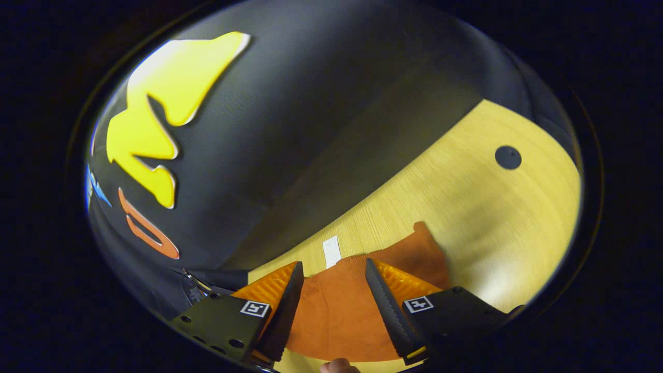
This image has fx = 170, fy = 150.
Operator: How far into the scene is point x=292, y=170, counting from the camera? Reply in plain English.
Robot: I'd say 234 millimetres.
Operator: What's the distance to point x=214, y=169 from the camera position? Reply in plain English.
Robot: Close to 188 millimetres.
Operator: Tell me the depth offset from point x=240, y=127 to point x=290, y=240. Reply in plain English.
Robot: Around 273 millimetres, I think.
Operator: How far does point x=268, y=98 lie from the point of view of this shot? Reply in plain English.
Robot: Roughly 144 millimetres.
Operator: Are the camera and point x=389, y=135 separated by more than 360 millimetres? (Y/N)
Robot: N
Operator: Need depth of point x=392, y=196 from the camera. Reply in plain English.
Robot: Looks like 340 millimetres.
